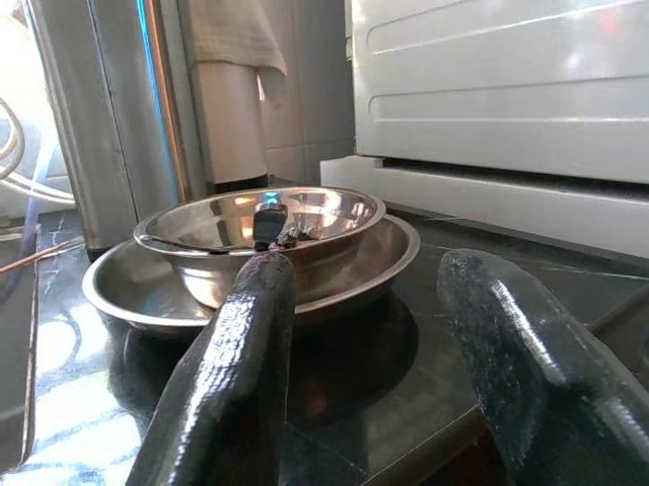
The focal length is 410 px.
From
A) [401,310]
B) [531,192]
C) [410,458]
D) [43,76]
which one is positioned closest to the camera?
[410,458]

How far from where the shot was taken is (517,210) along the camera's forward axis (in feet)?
1.314

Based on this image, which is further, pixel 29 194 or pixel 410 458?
pixel 29 194

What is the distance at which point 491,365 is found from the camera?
0.076 metres

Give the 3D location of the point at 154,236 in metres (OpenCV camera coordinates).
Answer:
(-0.103, -0.001, 0.245)

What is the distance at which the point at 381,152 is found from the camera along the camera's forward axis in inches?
21.58

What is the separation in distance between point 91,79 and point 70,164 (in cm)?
7.2

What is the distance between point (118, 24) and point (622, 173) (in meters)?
0.412

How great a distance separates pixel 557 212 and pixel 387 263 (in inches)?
8.81

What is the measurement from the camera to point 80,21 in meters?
0.289

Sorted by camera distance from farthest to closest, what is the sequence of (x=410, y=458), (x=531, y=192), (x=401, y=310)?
1. (x=531, y=192)
2. (x=401, y=310)
3. (x=410, y=458)

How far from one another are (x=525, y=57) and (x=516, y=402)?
391mm

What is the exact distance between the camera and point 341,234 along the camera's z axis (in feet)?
0.650

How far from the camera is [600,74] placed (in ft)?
1.063

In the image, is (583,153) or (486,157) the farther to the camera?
(486,157)

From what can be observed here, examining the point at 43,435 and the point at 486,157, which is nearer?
the point at 43,435

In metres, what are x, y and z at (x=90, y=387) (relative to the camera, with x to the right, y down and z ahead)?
(-0.107, 0.068, 0.182)

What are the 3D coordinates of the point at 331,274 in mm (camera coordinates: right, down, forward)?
(4, 20, 220)

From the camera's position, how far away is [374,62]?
1.724 ft

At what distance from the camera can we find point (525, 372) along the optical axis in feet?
0.207

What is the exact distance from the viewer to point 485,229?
0.376 m

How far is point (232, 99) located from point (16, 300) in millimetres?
313

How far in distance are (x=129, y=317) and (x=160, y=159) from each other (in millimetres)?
183
